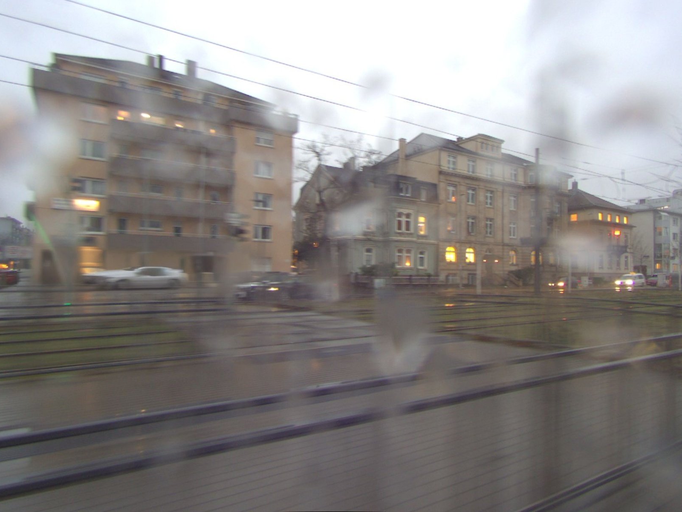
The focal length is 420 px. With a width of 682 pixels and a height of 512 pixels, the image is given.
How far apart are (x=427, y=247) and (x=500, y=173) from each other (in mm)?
16844

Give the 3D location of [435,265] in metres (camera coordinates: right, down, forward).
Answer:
(11.44, 1.08, 50.91)

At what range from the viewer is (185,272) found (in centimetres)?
3558

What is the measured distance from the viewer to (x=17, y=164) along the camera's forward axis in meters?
30.1

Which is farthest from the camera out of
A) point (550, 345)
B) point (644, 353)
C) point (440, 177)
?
point (440, 177)

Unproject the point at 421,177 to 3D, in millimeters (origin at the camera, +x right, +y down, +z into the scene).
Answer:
(10262, -9530, 53368)

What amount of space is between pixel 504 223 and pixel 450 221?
981cm

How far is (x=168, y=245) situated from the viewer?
34656 mm

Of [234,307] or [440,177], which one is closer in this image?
[234,307]

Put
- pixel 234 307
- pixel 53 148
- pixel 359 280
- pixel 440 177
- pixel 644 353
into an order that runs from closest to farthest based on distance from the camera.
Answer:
pixel 644 353 → pixel 234 307 → pixel 53 148 → pixel 359 280 → pixel 440 177

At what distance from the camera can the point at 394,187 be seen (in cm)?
4632

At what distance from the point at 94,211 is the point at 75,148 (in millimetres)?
4631

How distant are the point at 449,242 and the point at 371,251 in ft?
39.6

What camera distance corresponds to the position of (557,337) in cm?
906

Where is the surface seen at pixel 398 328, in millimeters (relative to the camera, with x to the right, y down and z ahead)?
(1466, 1754, 10599)

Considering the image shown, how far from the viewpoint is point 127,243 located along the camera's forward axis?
32972 millimetres

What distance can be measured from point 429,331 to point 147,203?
28901mm

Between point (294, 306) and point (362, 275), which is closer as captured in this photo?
point (294, 306)

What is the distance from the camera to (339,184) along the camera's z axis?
37.7 meters

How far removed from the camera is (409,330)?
33.5ft

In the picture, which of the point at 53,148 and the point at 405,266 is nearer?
the point at 53,148

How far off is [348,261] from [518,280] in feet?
78.6

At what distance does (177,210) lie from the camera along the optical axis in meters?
34.1
